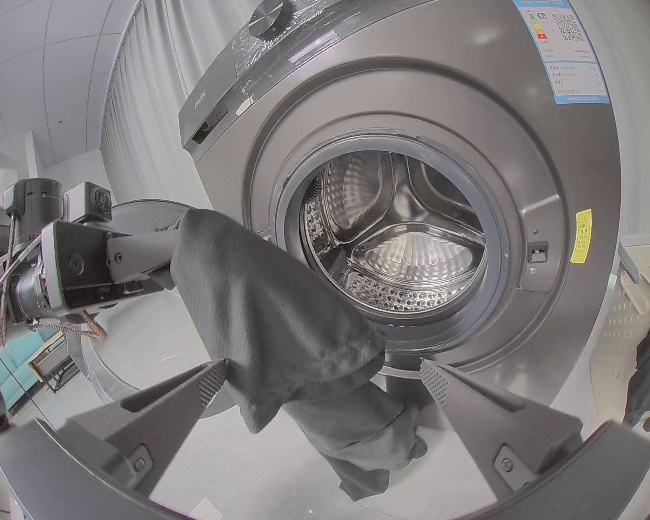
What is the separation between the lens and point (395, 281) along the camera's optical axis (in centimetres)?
57.2

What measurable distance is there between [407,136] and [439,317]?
0.272 meters

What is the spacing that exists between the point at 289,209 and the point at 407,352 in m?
0.294

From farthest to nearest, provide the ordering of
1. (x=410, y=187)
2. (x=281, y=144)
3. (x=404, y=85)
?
(x=410, y=187)
(x=281, y=144)
(x=404, y=85)

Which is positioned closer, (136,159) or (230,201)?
(230,201)

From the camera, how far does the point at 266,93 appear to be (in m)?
0.210

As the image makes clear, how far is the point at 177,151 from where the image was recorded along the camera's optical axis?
3.708 feet

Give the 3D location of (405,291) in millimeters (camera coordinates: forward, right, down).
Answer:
(548, 221, 87)

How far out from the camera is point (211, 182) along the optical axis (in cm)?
35.3

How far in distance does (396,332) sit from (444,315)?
3.40 inches

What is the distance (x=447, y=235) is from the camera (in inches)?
18.56

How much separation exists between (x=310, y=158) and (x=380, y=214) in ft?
1.107

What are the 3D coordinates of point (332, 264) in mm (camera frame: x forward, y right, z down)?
(555, 21, 12)

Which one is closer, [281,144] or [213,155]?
[281,144]

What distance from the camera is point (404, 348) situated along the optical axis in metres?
0.308

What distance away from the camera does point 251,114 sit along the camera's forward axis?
0.773 ft

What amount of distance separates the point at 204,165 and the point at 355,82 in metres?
0.314

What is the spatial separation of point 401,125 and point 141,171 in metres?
2.648

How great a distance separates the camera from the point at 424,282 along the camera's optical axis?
53.1cm

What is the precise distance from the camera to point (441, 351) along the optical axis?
275 mm

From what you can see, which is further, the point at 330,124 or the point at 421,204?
the point at 421,204

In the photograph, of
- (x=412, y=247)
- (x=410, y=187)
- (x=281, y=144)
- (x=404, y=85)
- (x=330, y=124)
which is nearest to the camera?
(x=404, y=85)

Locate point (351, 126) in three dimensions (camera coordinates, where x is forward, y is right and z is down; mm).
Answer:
(200, 30, -143)
